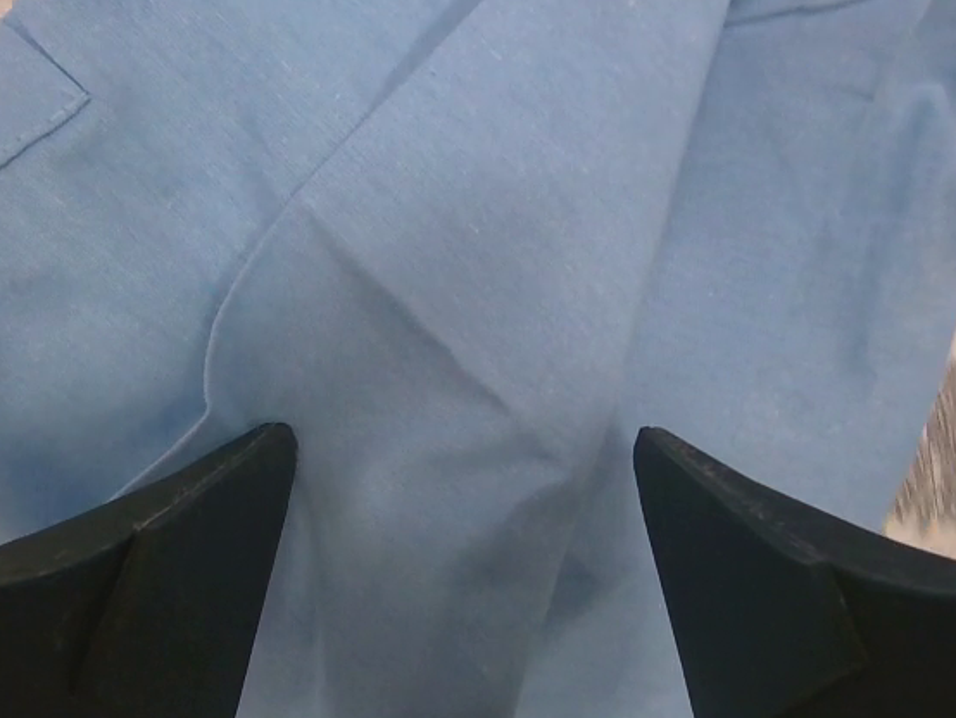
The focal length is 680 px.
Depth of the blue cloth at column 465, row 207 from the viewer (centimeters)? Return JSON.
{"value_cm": 14.7}

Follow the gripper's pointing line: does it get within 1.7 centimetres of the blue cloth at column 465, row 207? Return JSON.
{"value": false}

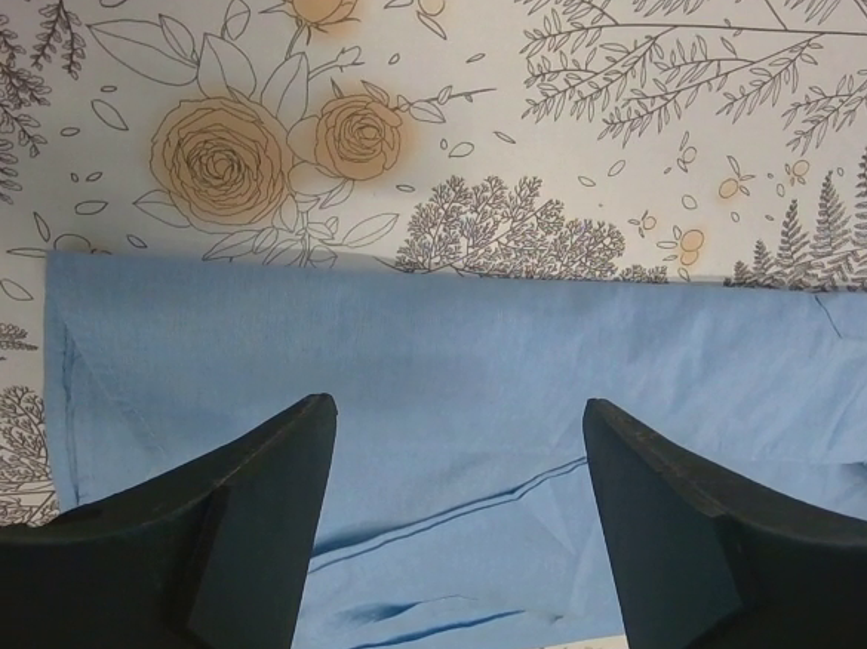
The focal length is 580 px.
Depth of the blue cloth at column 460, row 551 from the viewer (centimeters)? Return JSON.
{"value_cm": 28.0}

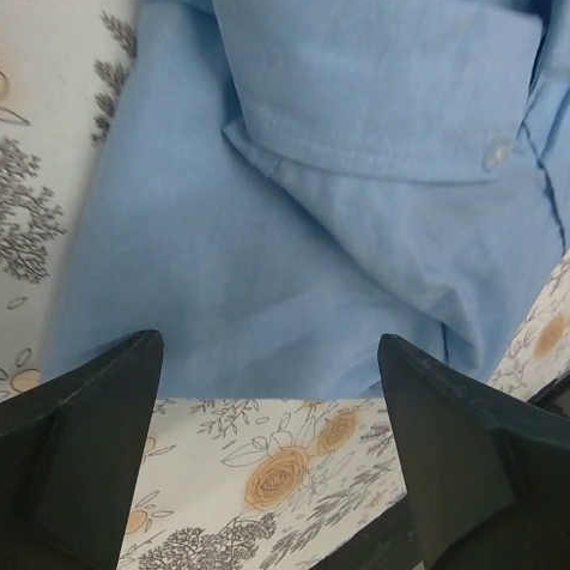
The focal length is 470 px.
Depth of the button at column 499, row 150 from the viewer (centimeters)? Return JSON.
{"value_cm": 15.1}

